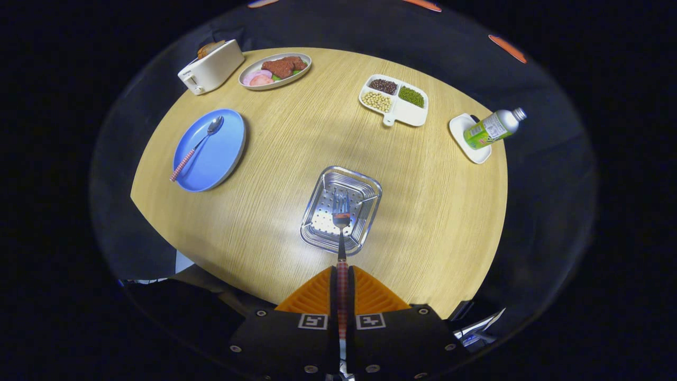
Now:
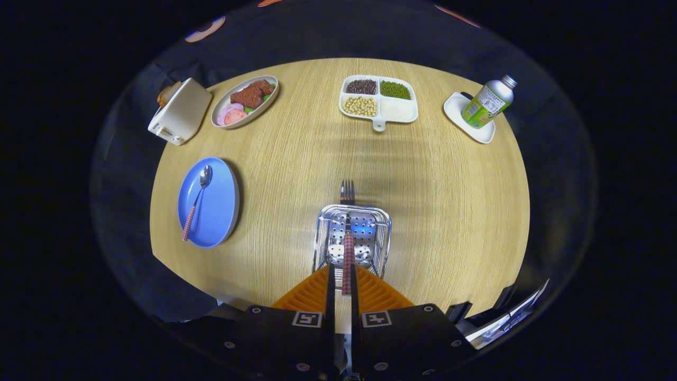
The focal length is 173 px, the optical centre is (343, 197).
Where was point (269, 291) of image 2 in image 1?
[241, 250]
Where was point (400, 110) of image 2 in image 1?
[410, 114]
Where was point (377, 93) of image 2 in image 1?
[396, 95]
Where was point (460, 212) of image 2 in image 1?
[437, 212]
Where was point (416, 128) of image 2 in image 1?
[419, 133]
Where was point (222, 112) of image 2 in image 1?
[250, 74]
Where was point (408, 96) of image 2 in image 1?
[421, 105]
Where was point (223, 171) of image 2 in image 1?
[235, 123]
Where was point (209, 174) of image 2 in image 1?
[220, 123]
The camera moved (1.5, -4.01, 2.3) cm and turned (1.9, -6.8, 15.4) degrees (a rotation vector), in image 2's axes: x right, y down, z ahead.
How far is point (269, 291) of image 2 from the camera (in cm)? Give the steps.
Match in image 1: (241, 250)
Lens distortion: too large to triangulate
Depth by eye ≈ 25.0 cm
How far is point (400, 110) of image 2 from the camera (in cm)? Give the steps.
Match in image 1: (410, 114)
Lens distortion: too large to triangulate
Depth by eye ≈ 27.5 cm
